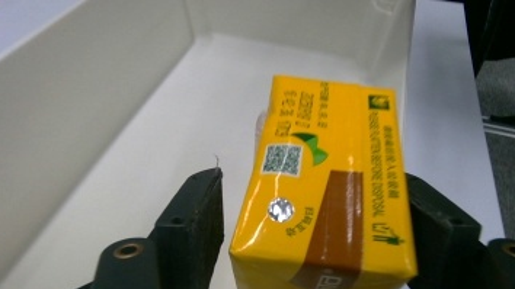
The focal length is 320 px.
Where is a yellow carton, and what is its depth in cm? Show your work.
Pixel: (322, 254)
Opposite edges: (244, 205), (408, 225)
Apparent size = √((408 - 244)² + (225 - 205)²) = 165 px
Physical size ≈ 3.7 cm
Depth = focal length × physical size / apparent size = 320 × 3.7 / 165 = 7.2 cm
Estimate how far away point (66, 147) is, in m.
0.189
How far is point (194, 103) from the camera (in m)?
0.251
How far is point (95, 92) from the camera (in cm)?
20.3
